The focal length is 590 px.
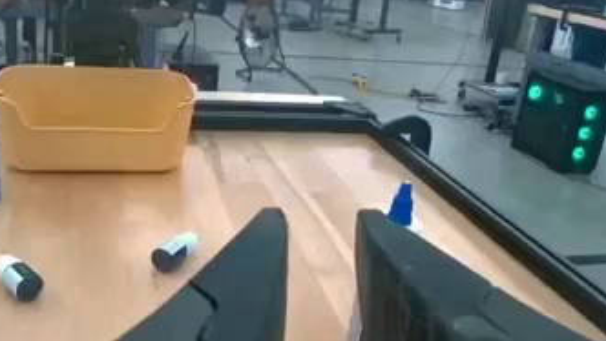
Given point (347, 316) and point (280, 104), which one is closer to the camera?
point (347, 316)

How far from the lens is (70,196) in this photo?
0.542m

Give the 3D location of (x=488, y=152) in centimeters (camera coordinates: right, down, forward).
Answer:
(113.1, -11.6, 369.8)

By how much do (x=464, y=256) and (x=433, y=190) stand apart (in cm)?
14.8

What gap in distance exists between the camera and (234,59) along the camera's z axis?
4.065 metres

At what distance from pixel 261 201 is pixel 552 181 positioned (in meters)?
3.095

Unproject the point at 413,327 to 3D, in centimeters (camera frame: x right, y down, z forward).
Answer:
(1.4, 2.0, 7.6)

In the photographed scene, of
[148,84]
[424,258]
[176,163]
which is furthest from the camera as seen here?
[148,84]

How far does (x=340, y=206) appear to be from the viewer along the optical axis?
0.600 meters

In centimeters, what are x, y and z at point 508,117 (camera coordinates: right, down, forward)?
(137.8, -36.2, 405.9)

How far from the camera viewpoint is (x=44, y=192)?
53.9 centimetres

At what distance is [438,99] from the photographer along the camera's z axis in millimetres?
4323

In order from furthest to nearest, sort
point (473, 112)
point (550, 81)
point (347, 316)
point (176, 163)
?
point (473, 112) → point (550, 81) → point (176, 163) → point (347, 316)

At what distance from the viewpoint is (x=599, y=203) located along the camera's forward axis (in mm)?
3106

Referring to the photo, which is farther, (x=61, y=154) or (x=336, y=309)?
(x=61, y=154)

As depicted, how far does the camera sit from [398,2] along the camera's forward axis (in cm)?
490.0

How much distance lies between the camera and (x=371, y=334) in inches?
3.73

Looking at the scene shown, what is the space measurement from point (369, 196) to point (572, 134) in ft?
10.220

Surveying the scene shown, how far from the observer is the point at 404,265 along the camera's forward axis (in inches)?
3.24

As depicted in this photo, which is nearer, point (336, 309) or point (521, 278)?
point (336, 309)

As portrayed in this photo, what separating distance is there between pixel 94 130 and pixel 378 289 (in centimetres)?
50.4

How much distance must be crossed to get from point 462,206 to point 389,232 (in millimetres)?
551

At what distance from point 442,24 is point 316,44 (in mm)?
1084
